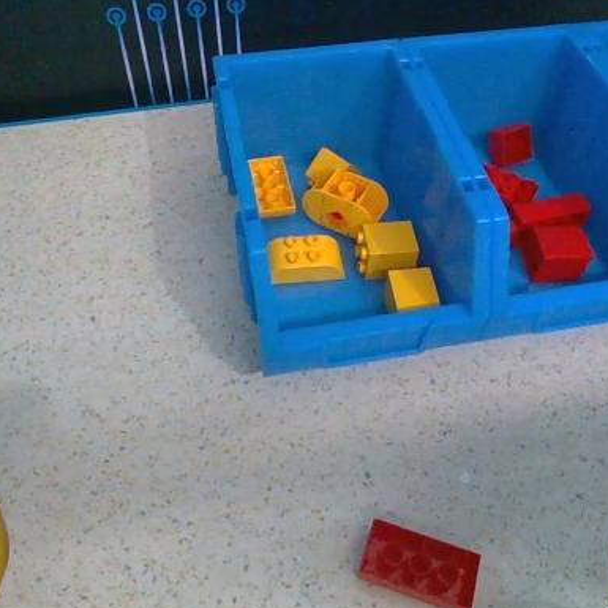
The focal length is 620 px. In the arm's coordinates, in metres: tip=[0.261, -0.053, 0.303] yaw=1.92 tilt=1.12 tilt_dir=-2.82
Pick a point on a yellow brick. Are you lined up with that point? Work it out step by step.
Yellow brick: pixel (412, 289)
Going straight down, the gripper lands: below the image
Error right in the image ≈ 0.087 m
Error up in the image ≈ 0.247 m
Image right, in the arm's axes = (cos(yaw), sin(yaw)) = (cos(1.92), sin(1.92)) = (-0.342, 0.940)
Image up, in the arm's axes = (-sin(yaw), cos(yaw)) = (-0.940, -0.342)
Move = error right × image right + error up × image up = 0.087 × (-0.342, 0.940) + 0.247 × (-0.940, -0.342) = (-0.262, -0.003) m
New position = tip + move = (0.261, -0.053) + (-0.262, -0.003) = (-0.001, -0.056) m
Distance to move = √((-0.262)² + (-0.003)²) = 0.262 m
Lined up (within 0.02 m)? 0.262 ≥ 0.02, so no
